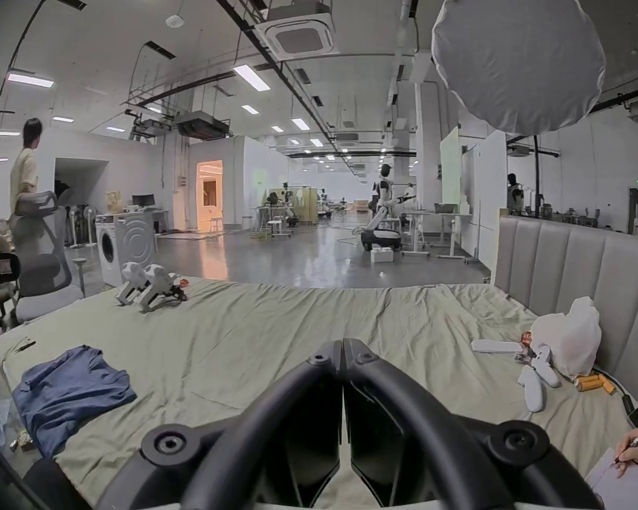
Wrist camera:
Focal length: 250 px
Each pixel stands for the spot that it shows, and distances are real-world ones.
Going straight from the spot at x=193, y=329 to the spot at x=206, y=52 covers 290.6 inches.
A string stretched from the spot at x=554, y=310 to the spot at x=476, y=88 would measure 40.6 inches.
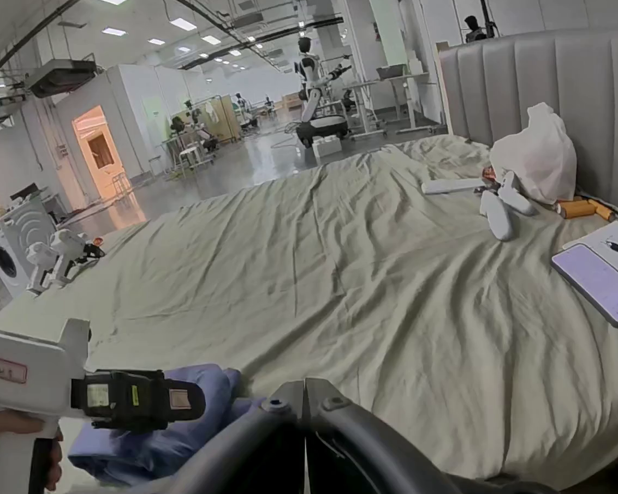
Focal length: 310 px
Going straight from the spot at x=89, y=187 to the spot at x=109, y=241 covers 287.1 inches.
A string stretched from the spot at x=308, y=317 to the spot at x=439, y=141 would measure 37.0 inches.
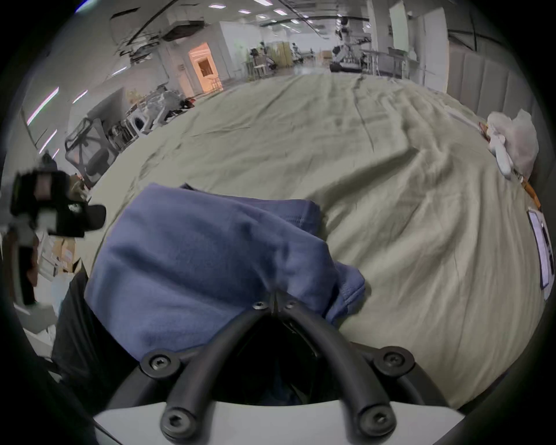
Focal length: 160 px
Going straight from the spot at x=314, y=290 to the spot at x=257, y=89 covers 26.2 inches.
A string stretched from the spot at x=418, y=230 to the spot at x=190, y=125 would measure 22.0 inches.
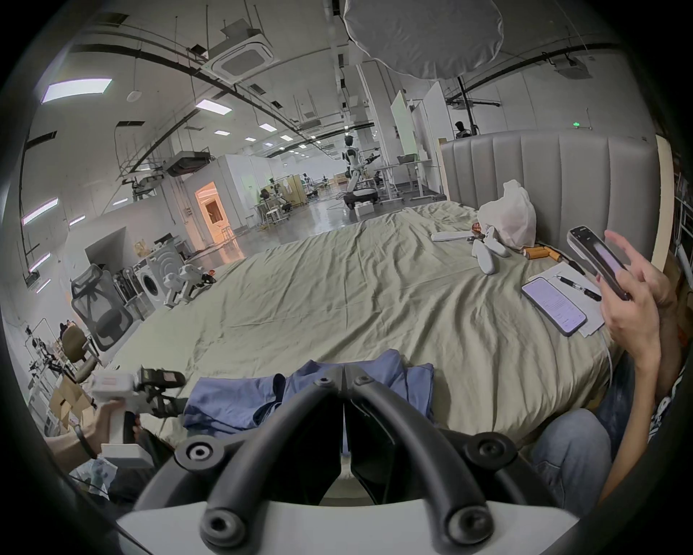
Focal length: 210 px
Going straight from the spot at x=444, y=348 to the spot at x=299, y=235 covers 146.4 inches.
A string stretched from the spot at x=267, y=253 to the spot at x=469, y=166 would measure 46.3 inches.
